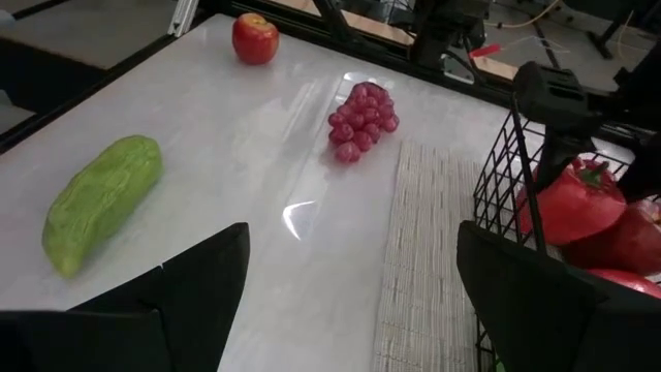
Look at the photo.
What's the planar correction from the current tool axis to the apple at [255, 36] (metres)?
left 0.108 metres and up 0.086 metres
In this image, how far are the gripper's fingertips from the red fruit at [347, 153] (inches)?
about 10.3 inches
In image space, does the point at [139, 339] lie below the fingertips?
yes
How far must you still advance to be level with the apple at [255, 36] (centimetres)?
about 38.4 centimetres
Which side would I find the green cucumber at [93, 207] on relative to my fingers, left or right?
left
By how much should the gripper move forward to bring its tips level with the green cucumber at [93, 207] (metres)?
about 0.125 metres
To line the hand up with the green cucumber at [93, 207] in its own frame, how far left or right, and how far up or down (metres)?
left 0.182 metres and down 0.043 metres
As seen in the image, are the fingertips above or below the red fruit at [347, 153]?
below
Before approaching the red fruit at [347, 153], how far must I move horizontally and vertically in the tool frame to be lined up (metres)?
right 0.009 metres and down 0.039 metres
